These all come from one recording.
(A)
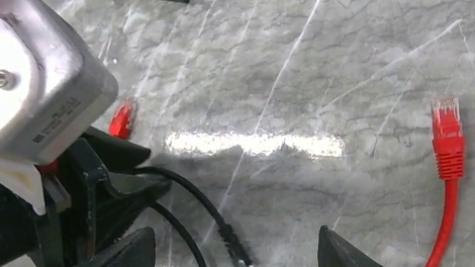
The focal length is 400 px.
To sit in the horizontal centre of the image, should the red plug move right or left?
left

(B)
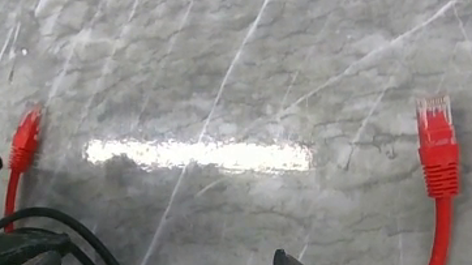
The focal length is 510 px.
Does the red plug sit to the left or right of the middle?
right

